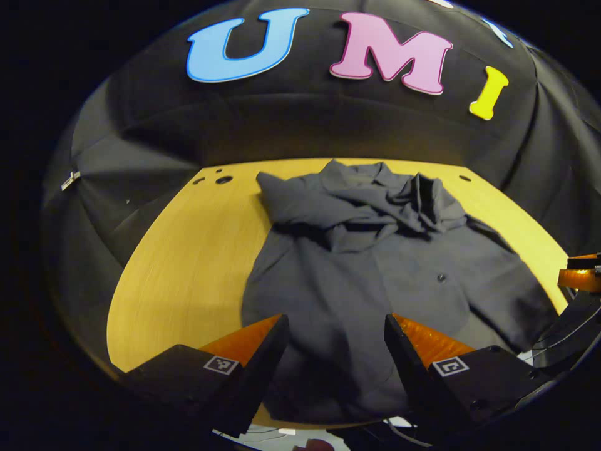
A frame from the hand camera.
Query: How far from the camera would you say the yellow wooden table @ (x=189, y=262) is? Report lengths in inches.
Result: 11.4
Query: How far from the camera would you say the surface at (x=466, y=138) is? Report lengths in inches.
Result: 19.1
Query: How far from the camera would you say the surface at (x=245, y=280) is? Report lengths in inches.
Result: 10.1
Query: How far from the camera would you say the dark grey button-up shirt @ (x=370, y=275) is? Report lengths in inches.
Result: 9.5
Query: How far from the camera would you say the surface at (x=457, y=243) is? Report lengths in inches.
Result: 10.2
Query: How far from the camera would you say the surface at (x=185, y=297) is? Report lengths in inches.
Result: 9.2
